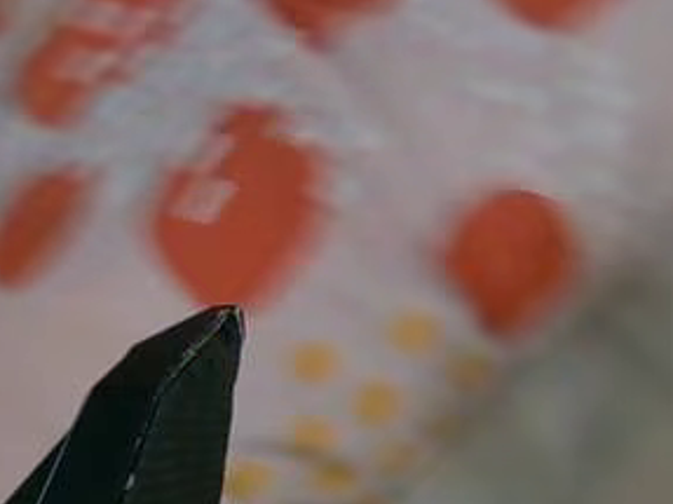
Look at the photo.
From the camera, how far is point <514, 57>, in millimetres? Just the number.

303

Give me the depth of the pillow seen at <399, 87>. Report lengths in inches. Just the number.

12.2

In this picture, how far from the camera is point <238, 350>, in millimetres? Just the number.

117

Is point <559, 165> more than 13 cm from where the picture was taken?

yes

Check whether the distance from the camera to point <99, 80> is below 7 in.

no

